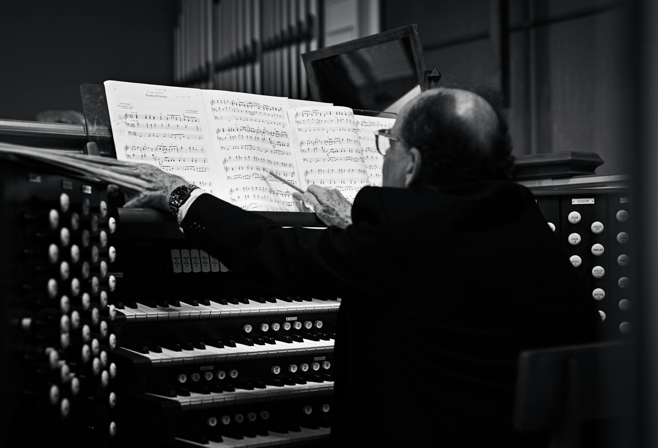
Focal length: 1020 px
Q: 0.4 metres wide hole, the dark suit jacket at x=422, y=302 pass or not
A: No.
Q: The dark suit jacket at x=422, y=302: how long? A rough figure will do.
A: 0.9 metres.
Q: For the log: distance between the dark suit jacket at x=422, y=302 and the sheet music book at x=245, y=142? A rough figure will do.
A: 0.9 metres.
